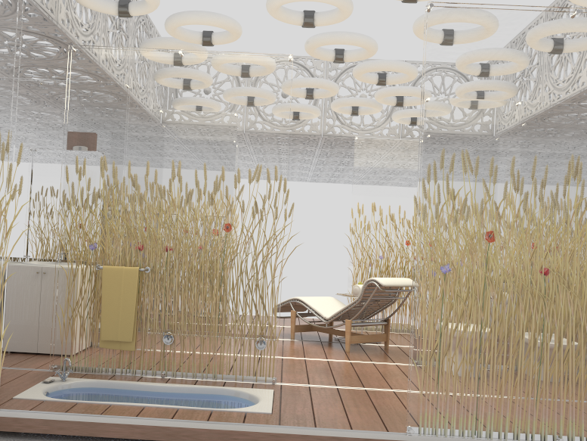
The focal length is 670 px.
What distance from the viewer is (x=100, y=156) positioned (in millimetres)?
5290

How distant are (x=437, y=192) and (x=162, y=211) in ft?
7.45

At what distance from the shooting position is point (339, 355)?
22.4 feet

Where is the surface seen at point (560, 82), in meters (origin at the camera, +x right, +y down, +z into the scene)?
(1.60, -0.82, 4.08)

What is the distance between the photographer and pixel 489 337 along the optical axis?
402 centimetres

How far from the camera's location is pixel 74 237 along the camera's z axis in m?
5.26

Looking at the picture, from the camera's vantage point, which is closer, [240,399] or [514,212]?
[514,212]

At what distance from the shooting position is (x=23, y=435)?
161 inches

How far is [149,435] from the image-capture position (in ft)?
13.1

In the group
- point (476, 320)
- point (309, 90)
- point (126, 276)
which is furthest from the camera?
point (309, 90)

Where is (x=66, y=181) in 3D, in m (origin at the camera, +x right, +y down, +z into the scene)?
(-1.81, -0.31, 5.28)

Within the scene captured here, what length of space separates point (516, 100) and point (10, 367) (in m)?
4.26

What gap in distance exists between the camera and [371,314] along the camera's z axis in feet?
25.0

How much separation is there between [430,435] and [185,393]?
73.7 inches

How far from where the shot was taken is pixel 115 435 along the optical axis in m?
4.00

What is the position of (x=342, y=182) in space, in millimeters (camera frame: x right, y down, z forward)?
(1270, -980, 17457)

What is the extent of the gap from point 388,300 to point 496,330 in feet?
11.0

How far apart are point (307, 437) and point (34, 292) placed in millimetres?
3149

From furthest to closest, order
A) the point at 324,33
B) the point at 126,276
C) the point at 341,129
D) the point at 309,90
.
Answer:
the point at 341,129 > the point at 309,90 > the point at 324,33 > the point at 126,276

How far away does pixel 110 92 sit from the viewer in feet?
17.4

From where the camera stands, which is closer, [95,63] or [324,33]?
[95,63]

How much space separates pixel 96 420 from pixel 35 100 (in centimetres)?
376

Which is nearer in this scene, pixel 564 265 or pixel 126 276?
pixel 564 265
